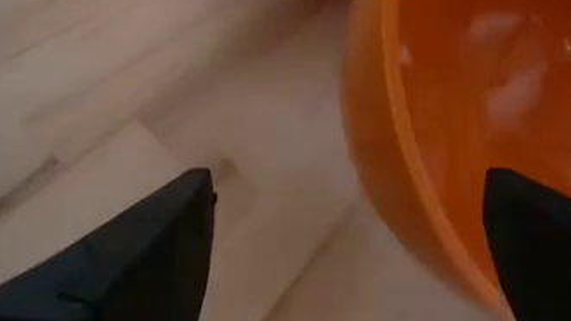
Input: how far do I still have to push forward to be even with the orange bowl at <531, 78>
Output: About 194 mm
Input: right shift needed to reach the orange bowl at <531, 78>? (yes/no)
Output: Yes
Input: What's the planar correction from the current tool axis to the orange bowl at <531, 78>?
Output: Right by 111 mm, down by 38 mm
